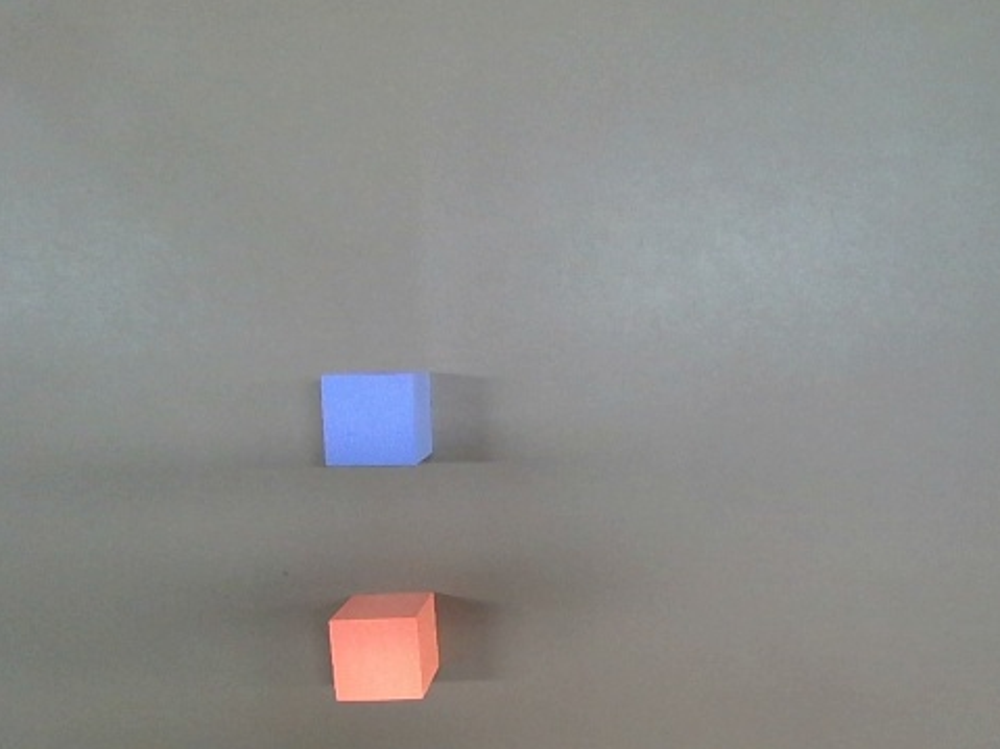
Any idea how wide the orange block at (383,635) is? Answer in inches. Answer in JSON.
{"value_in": 2.9}
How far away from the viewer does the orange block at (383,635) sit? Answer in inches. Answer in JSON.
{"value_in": 21.8}
